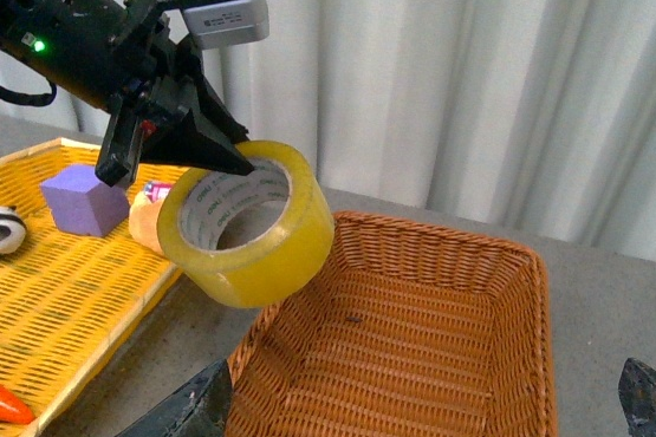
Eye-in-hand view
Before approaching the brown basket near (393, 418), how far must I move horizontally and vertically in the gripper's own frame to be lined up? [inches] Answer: right: 0.1 in, then down: 9.0 in
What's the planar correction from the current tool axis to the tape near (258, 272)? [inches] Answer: left: 3.2 in, then down: 3.0 in
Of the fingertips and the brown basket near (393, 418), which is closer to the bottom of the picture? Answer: the brown basket near (393, 418)
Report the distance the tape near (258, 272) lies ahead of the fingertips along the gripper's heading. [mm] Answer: 168 mm
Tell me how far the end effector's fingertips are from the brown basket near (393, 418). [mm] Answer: 300 mm
